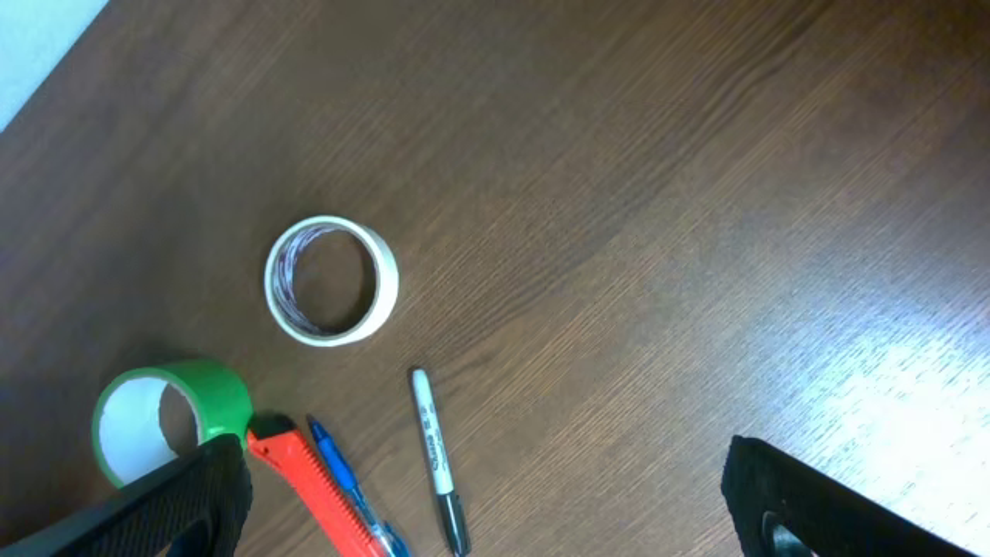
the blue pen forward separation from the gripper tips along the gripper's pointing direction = 195 millimeters
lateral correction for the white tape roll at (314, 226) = Left
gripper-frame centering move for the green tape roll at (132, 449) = Left by 261 millimeters, down by 192 millimeters
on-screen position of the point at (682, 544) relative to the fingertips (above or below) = Below
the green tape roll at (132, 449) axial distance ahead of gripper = 202 millimeters
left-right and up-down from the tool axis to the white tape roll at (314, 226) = Left by 126 millimeters, down by 44 millimeters
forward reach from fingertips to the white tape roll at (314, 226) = 265 millimeters
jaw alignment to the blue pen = Left by 107 millimeters, down by 205 millimeters
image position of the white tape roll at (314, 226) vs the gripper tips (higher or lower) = Higher
